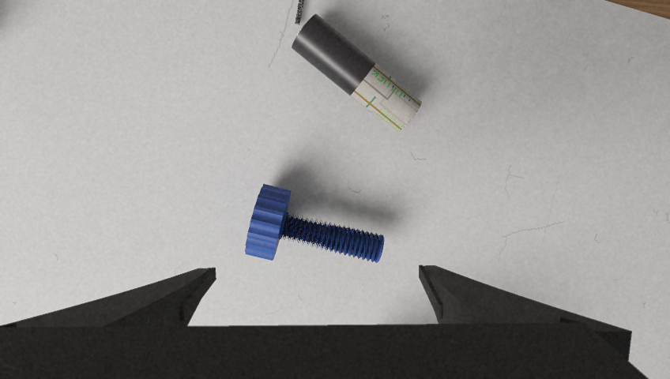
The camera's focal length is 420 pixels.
What's the depth to the bolt @ (x=304, y=230)? (in millimetres) No need to be exact. Return JSON.
=> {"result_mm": 218}
Is the battery @ (x=355, y=73) more than 400 millimetres from where the picture was taken? Return JSON.
=> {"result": false}
Does the gap between the lens and the surface at (x=5, y=228) exceed 420 millimetres? Return JSON.
=> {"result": false}
From the camera, how far is the surface at (x=121, y=252)? (in millimetres) No need to be exact. Return JSON.
=> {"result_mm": 245}
I'd like to know the distance between the battery @ (x=355, y=73) and the bolt @ (x=304, y=230). (in millimetres) No need to be exact. Return JSON.
=> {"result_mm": 84}
Guess how far the surface at (x=311, y=120) is from the lens. (in millimetres) No need to be exact. Return JSON.
=> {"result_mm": 232}
